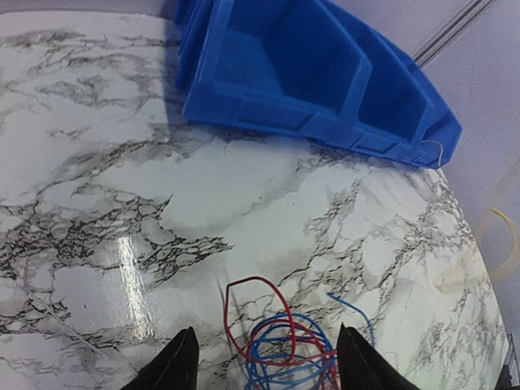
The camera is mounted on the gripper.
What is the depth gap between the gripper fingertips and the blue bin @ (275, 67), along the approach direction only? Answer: 0.320 metres
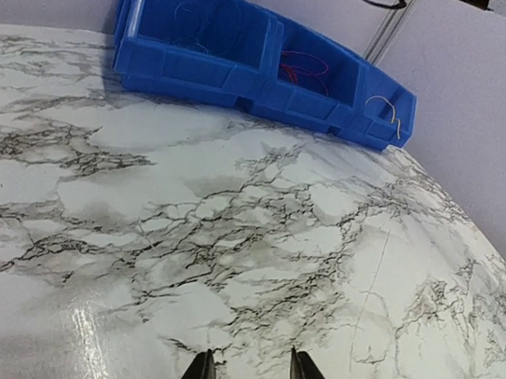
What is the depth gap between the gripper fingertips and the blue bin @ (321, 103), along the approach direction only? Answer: 0.322 metres
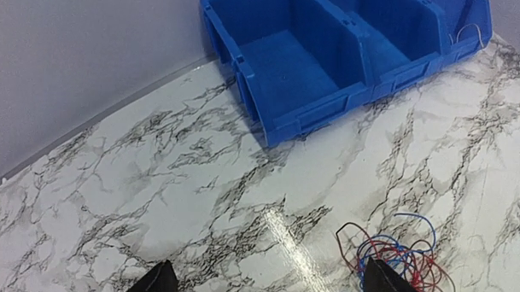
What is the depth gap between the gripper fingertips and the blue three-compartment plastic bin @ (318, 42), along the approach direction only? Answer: 0.376 metres
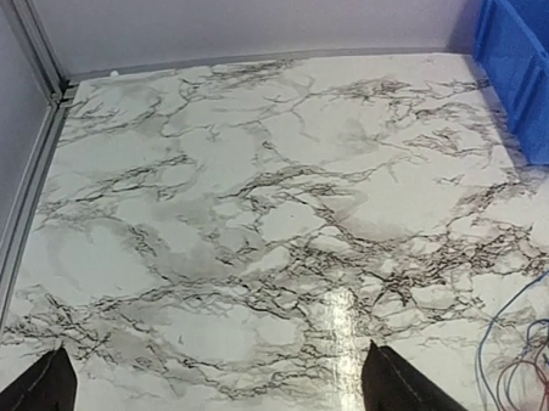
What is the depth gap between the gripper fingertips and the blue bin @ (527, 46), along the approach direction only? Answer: 0.287 metres
